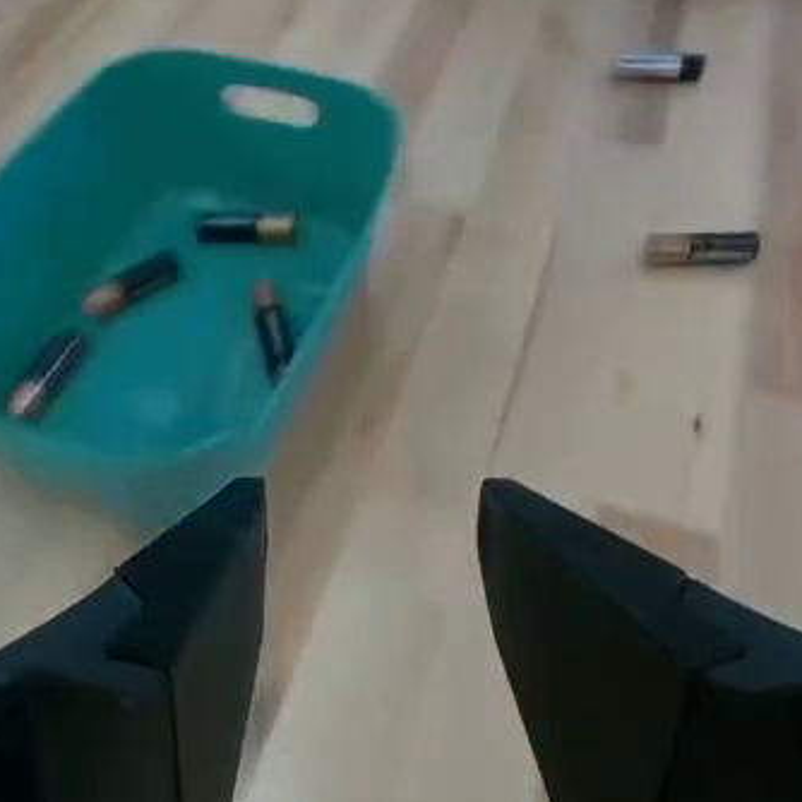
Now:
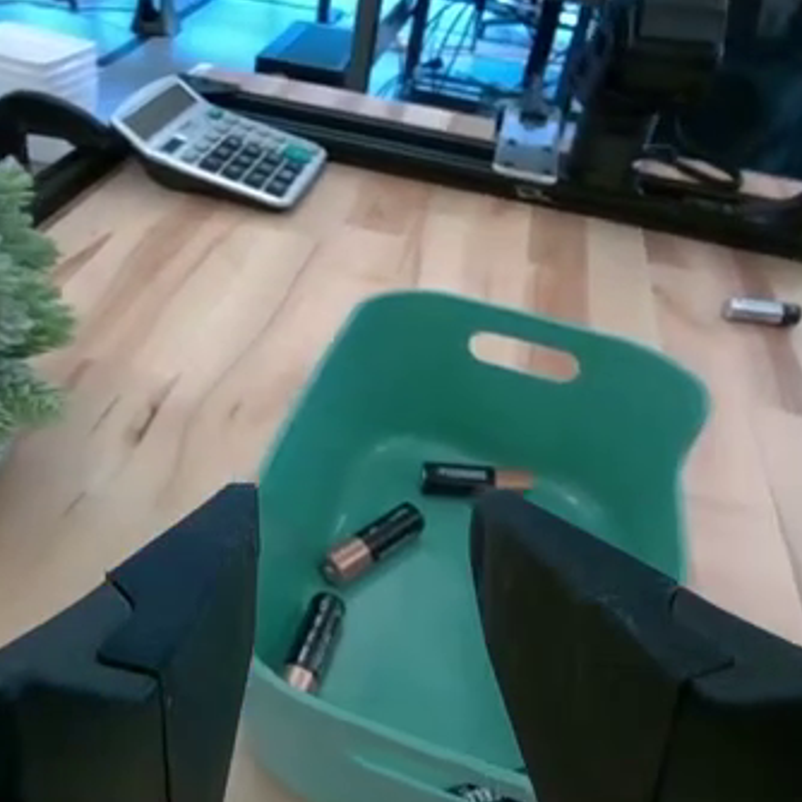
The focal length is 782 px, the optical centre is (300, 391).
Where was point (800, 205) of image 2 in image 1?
out of view
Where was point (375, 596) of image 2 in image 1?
[127, 330]
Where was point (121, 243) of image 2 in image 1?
[8, 23]
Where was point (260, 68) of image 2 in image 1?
out of view
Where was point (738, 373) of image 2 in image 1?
[589, 103]
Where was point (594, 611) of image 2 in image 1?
on the gripper
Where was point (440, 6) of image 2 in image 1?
out of view
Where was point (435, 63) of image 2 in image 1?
out of view
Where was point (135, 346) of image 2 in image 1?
out of view
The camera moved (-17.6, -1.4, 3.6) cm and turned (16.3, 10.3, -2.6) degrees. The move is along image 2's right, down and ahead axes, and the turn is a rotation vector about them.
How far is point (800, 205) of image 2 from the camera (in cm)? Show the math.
Match in image 1: out of view, so can't triangulate
Depth ≈ 58.8 cm
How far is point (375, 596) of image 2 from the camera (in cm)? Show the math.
Match in image 1: (127, 330)
Lens distortion: small
Corrected for the turn = (127, 330) rotated by (-16.3, -10.3, 2.6) degrees = (-36, 547)
Disparity in x = -36 − 375 = -411 px
Pixels from centre = -36 − 300 = -336 px
Depth = (focal length × move right − pixels from centre × move ahead) / disparity = (782 × (-17.6) − (-336) × 3.6) / (-411) = (-13763.2 − (-1209.6)) / (-411) = -12553.6 / (-411) = 30.5 cm
